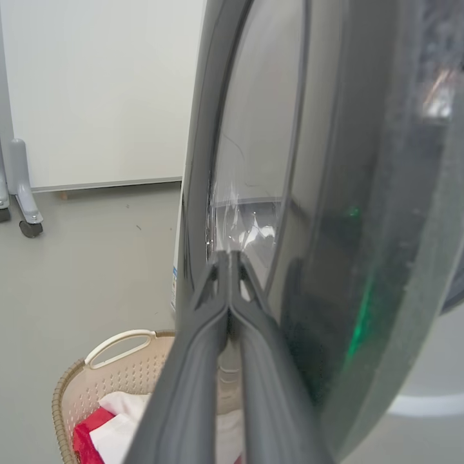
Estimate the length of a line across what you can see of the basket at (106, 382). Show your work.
True span ~ 18.7 cm
Opposite edges: (56, 434), (158, 331)
Span in pixels = sqrt((158 - 56)**2 + (434 - 331)**2) = 145 px
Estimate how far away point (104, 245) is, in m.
0.925
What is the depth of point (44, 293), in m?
0.736
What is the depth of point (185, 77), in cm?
102.1
